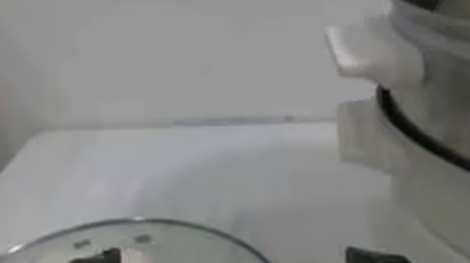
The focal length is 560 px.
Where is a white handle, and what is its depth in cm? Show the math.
Pixel: (376, 57)
Opposite edges: (335, 62), (414, 46)
Span in the image = √((414 - 335)² + (62 - 46)²) = 81 px
Real span ≈ 4.2 cm
Depth = focal length × real span / span in the image = 560 × 4.2 / 81 = 29.0 cm
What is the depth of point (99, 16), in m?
0.677
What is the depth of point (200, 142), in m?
0.672
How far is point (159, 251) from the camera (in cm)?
47.3
